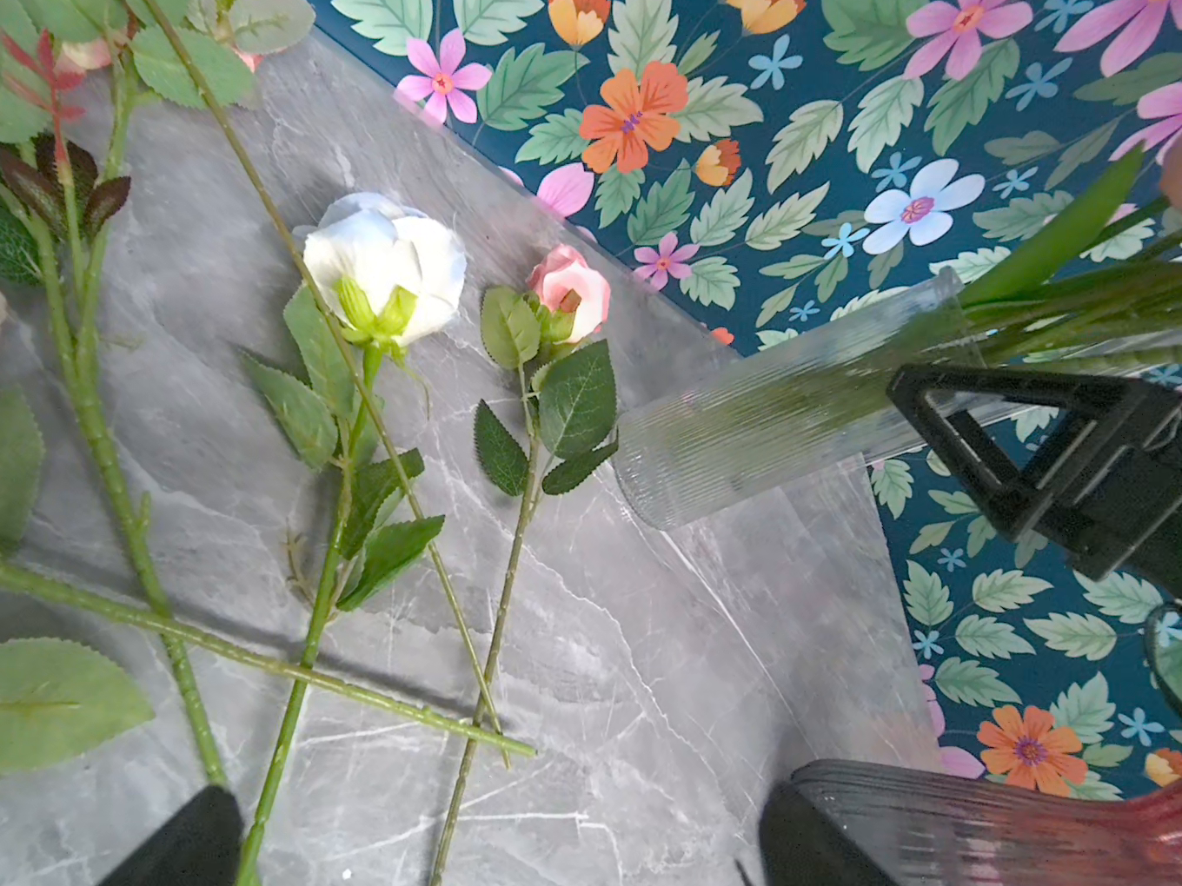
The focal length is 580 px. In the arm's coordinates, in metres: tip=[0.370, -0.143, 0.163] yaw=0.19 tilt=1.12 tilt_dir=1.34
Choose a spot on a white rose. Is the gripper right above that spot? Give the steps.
White rose: at (377, 243)
Spot straight below the gripper: (224, 818)
Gap right in the image ≈ -0.001 m
Gap up in the image ≈ 0.203 m
Image right, in the arm's axes = (cos(yaw), sin(yaw)) = (cos(0.19), sin(0.19)) = (0.982, 0.189)
Image up, in the arm's axes = (-sin(yaw), cos(yaw)) = (-0.189, 0.982)
Move = gap right × image right + gap up × image up = -0.001 × (0.982, 0.189) + 0.203 × (-0.189, 0.982) = (-0.039, 0.199) m
Target = tip + move = (0.370, -0.143) + (-0.039, 0.199) = (0.331, 0.056) m
Distance to move = √((-0.039)² + 0.199²) = 0.203 m
Lined up (within 0.02 m)? 0.203 ≥ 0.02, so no
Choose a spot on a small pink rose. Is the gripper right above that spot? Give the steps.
Small pink rose: at (568, 287)
Spot straight below the gripper: (224, 818)
Gap right in the image ≈ 0.126 m
Gap up in the image ≈ 0.269 m
Image right, in the arm's axes = (cos(yaw), sin(yaw)) = (cos(0.19), sin(0.19)) = (0.982, 0.189)
Image up, in the arm's axes = (-sin(yaw), cos(yaw)) = (-0.189, 0.982)
Move = gap right × image right + gap up × image up = 0.126 × (0.982, 0.189) + 0.269 × (-0.189, 0.982) = (0.073, 0.288) m
Target = tip + move = (0.370, -0.143) + (0.073, 0.288) = (0.443, 0.145) m
Distance to move = √(0.073² + 0.288²) = 0.297 m
Lined up (within 0.02 m)? 0.297 ≥ 0.02, so no
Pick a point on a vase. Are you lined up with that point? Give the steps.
Vase: at (1038, 873)
Spot straight below the gripper: (224, 818)
Gap right in the image ≈ 0.397 m
Gap up in the image ≈ -0.026 m
Image right, in the arm's axes = (cos(yaw), sin(yaw)) = (cos(0.19), sin(0.19)) = (0.982, 0.189)
Image up, in the arm's axes = (-sin(yaw), cos(yaw)) = (-0.189, 0.982)
Move = gap right × image right + gap up × image up = 0.397 × (0.982, 0.189) + (-0.026) × (-0.189, 0.982) = (0.395, 0.050) m
Target = tip + move = (0.370, -0.143) + (0.395, 0.050) = (0.765, -0.093) m
Distance to move = √(0.395² + 0.050²) = 0.398 m
Lined up (within 0.02 m)? 0.398 ≥ 0.02, so no
